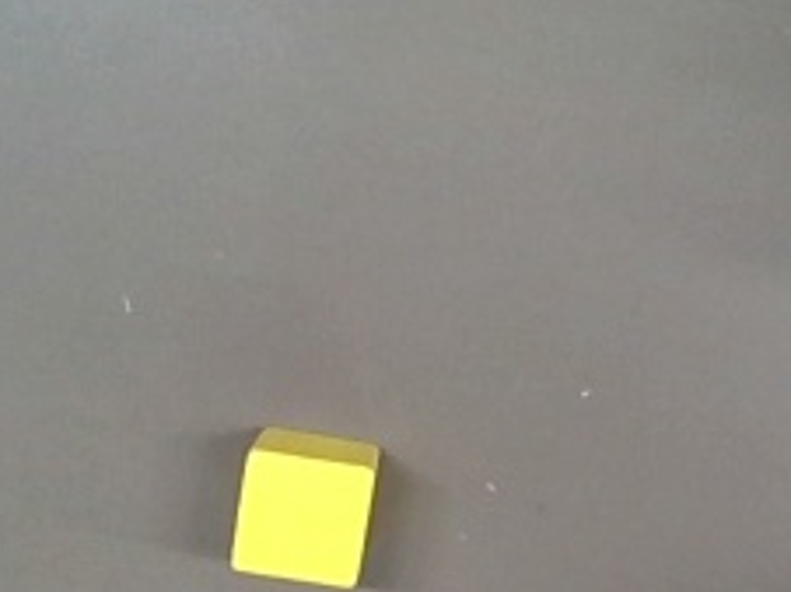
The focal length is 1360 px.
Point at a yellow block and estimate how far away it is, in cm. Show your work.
Position in the image: (309, 485)
Endpoints: (293, 580), (316, 435)
Span in pixels = √((316 − 293)² + (580 − 435)²) = 147 px
True span ≈ 5.9 cm
Depth = focal length × true span ÷ span in pixels = 1360 × 5.9 ÷ 147 = 54.6 cm
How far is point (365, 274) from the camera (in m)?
0.559
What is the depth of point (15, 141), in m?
0.547
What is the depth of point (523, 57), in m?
0.544
